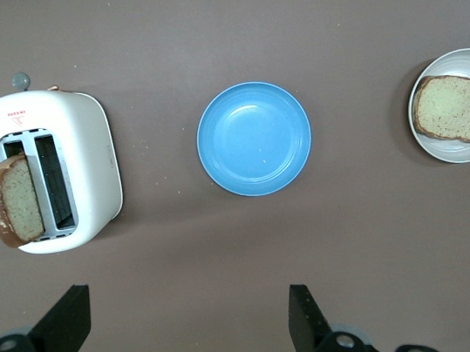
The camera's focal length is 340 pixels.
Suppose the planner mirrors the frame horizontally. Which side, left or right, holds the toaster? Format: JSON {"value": "right"}
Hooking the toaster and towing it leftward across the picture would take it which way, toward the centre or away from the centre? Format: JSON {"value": "away from the centre"}
